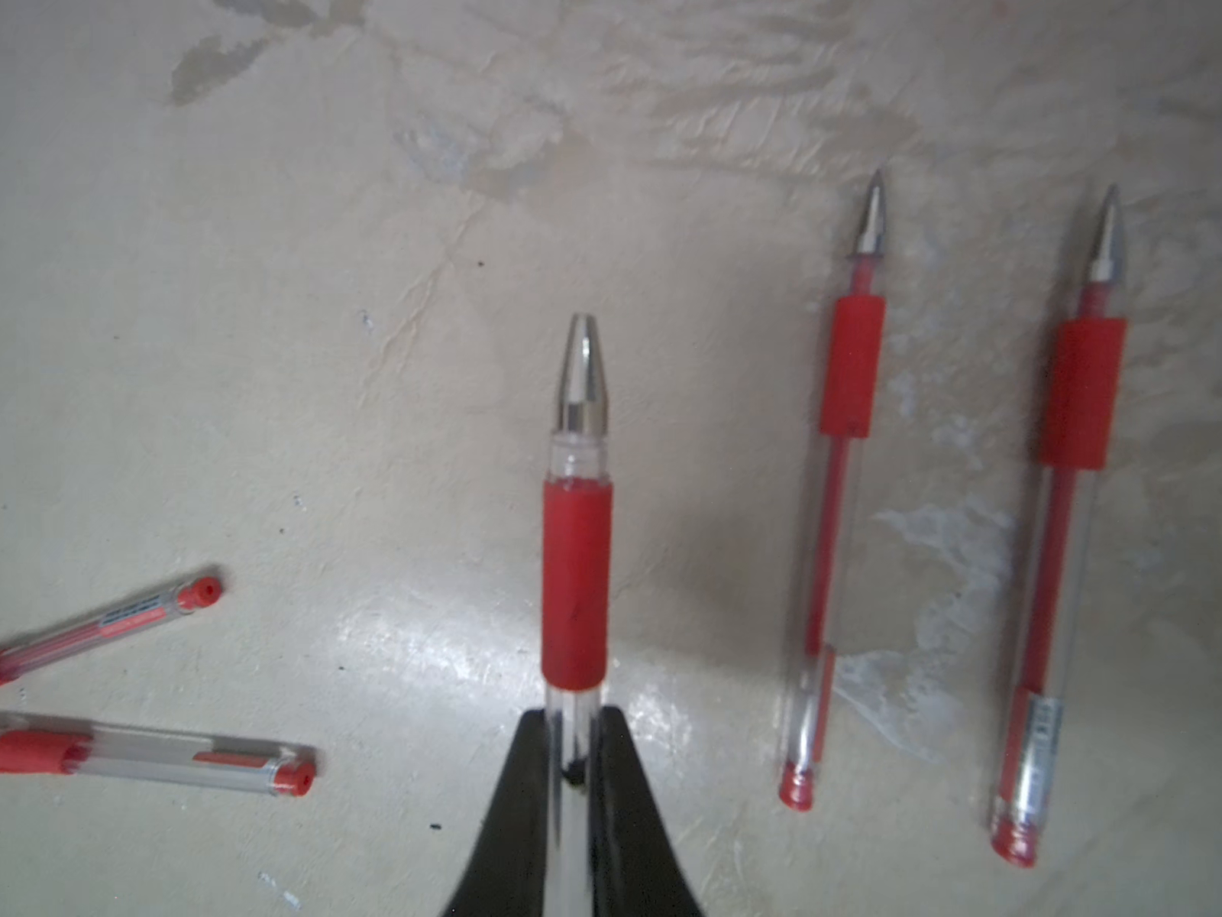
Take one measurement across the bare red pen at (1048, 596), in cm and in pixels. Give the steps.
Physical span ≈ 14.0 cm
Endpoints: (1007, 859), (1114, 186)
Span in pixels = √((1114 − 1007)² + (859 − 186)²) = 681 px
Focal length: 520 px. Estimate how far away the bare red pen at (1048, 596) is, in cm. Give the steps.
Distance = focal length × physical span / span in pixels = 520 × 14.0 / 681 = 10.7 cm
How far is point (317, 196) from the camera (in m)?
0.146
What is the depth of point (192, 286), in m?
0.155
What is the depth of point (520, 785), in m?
0.074
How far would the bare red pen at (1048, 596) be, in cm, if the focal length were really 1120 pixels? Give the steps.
Distance = focal length × physical span / span in pixels = 1120 × 14.0 / 681 = 23.0 cm
